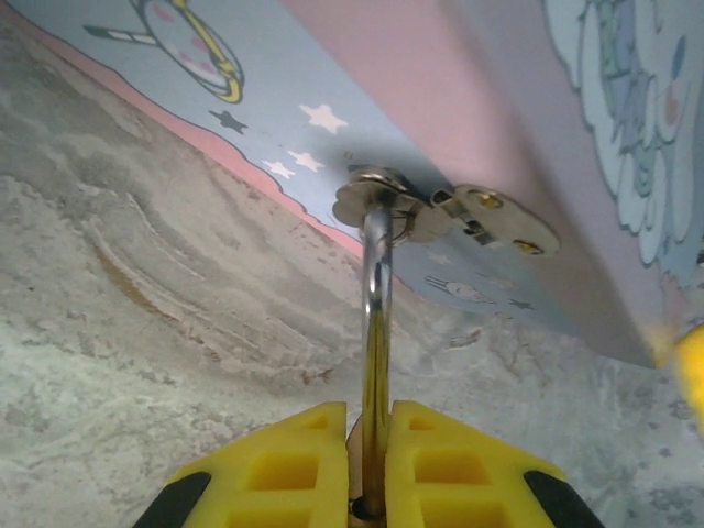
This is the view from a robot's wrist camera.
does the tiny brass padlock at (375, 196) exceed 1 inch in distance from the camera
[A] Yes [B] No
[A] Yes
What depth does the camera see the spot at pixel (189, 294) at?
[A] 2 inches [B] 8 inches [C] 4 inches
[C] 4 inches
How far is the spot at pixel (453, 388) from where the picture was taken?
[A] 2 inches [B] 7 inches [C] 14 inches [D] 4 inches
[B] 7 inches
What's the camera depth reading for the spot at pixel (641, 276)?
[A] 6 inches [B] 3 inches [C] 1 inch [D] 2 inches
[B] 3 inches
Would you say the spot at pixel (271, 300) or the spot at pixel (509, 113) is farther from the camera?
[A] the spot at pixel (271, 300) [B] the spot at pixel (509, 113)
[A] the spot at pixel (271, 300)
